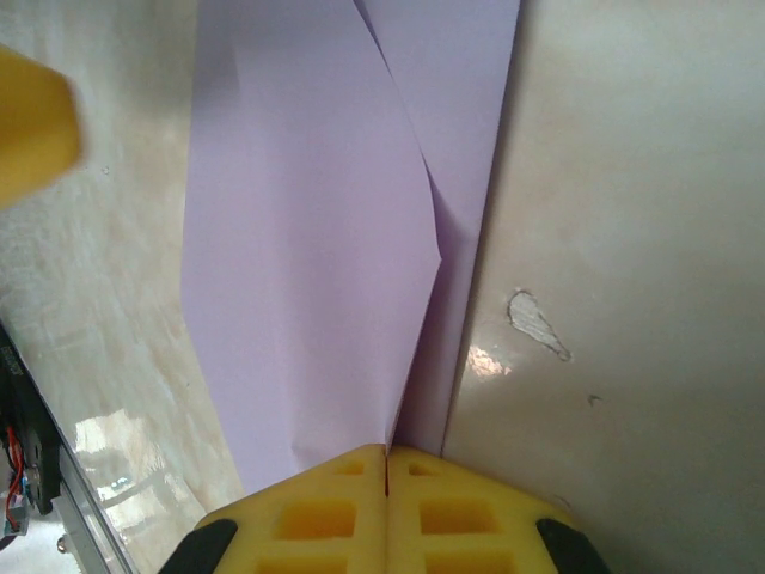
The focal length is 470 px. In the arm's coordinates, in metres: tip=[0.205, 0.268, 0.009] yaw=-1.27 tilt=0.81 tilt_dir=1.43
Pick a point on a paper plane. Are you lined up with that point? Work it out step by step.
Paper plane: at (312, 239)
Where the gripper would land if lowered straight down: (392, 466)
Offset right in the picture ≈ -0.020 m
Offset up in the picture ≈ 0.045 m
Picture right, in the arm's axes = (cos(yaw), sin(yaw)) = (cos(-1.27), sin(-1.27)) = (0.296, -0.955)
Picture up, in the arm's axes = (-sin(yaw), cos(yaw)) = (0.955, 0.296)
Move = offset right × picture right + offset up × picture up = -0.020 × (0.296, -0.955) + 0.045 × (0.955, 0.296) = (0.037, 0.032) m
New position = tip + move = (0.205, 0.268) + (0.037, 0.032) = (0.242, 0.300) m
Distance to move = √(0.037² + 0.032²) = 0.049 m
Lined up (within 0.02 m)? 0.049 ≥ 0.02, so no
